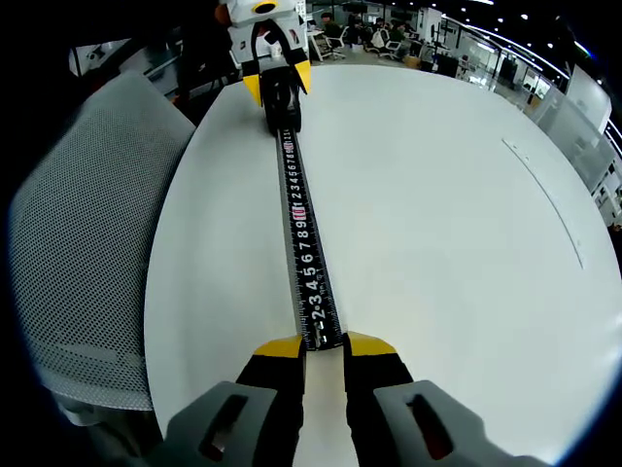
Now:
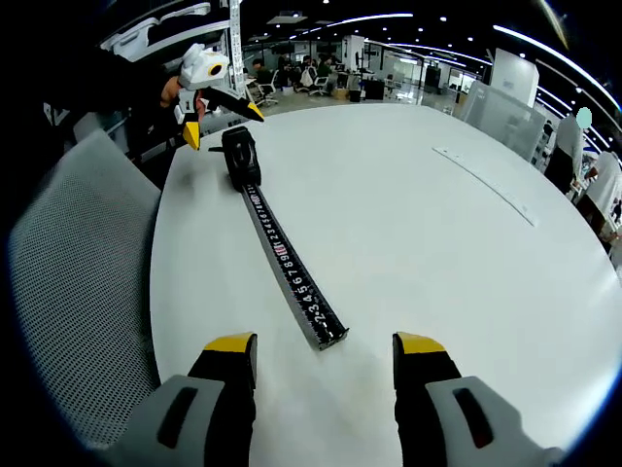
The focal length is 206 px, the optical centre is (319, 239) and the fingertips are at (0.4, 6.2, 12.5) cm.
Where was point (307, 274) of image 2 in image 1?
[321, 254]
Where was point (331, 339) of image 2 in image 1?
[322, 345]
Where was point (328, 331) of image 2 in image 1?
[322, 335]
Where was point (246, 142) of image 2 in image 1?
[286, 82]
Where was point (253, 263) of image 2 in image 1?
[265, 221]
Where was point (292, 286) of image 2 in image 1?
[298, 264]
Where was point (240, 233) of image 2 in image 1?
[263, 183]
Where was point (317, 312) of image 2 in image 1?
[317, 306]
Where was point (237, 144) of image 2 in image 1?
[275, 83]
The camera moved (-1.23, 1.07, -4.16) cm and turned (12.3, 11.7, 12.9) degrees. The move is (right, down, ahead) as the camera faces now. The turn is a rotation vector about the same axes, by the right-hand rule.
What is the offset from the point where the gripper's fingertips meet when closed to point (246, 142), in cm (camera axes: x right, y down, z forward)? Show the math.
In image 1: (286, 82)
Lens distortion: noticeable, but triangulation still works here
Without the rotation = (286, 82) rotated by (-12.3, -11.7, -12.9) degrees = (220, 150)
Shift in x = 220 − 246 = -26 px
Pixels from centre = 220 − 319 = -99 px
Depth = (focal length × move right − pixels from centre × move ahead) ÷ shift = (206 × (-1.23) − (-99) × (-4.16)) ÷ (-26) = (-253.38 − 411.84) ÷ (-26) = -665.22 ÷ (-26) = 25.6 cm
Right of the camera ≈ -10.3 cm
Down from the camera ≈ -13.6 cm
From the fingertips = (right, down, depth) − fingertips = (-10.3, -13.6, 25.6) − (0.4, 6.2, 12.5) = (-10.7, -19.8, 13.1) cm
Between the fingers? no
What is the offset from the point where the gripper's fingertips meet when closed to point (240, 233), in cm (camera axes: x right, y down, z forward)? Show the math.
In image 1: (263, 183)
Lens distortion: small
Without the rotation = (263, 183) rotated by (-12.3, -11.7, -12.9) degrees = (210, 245)
Shift in x = 210 − 240 = -30 px
Pixels from centre = 210 − 319 = -109 px
Depth = (focal length × move right − pixels from centre × move ahead) ÷ shift = (206 × (-1.23) − (-109) × (-4.16)) ÷ (-30) = (-253.38 − 453.44) ÷ (-30) = -706.82 ÷ (-30) = 23.6 cm
Right of the camera ≈ -9.5 cm
Down from the camera ≈ -0.6 cm
From the fingertips = (right, down, depth) − fingertips = (-9.5, -0.6, 23.6) − (0.4, 6.2, 12.5) = (-9.9, -6.8, 11.1) cm
Between the fingers? no
